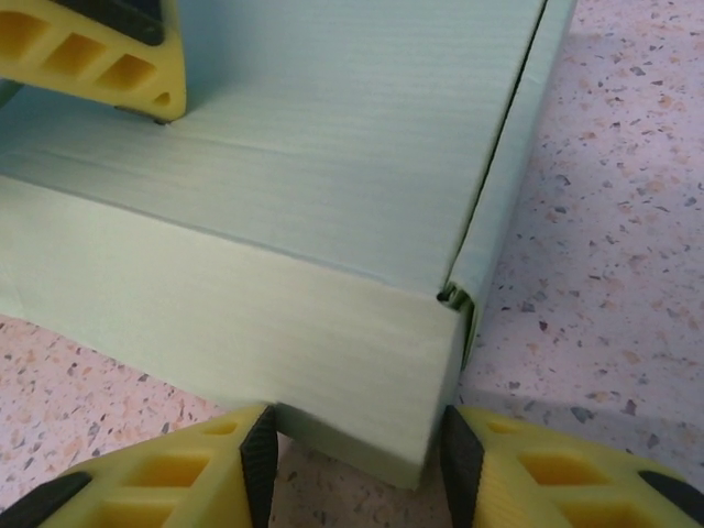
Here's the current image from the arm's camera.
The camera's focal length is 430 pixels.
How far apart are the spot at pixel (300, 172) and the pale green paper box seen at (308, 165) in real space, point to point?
0.2 centimeters
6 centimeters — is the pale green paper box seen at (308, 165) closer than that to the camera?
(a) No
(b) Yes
a
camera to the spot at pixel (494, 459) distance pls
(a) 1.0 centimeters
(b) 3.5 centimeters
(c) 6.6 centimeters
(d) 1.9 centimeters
c
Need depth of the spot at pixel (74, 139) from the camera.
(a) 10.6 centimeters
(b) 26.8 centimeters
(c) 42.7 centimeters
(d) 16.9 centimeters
a
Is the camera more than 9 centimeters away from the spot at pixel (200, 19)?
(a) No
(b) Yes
b
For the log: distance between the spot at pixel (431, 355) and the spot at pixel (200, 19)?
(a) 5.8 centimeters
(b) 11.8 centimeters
b
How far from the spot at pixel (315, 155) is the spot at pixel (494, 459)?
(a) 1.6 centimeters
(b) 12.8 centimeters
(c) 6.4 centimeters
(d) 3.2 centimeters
c
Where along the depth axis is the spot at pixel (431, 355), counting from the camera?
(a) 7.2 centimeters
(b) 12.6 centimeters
a
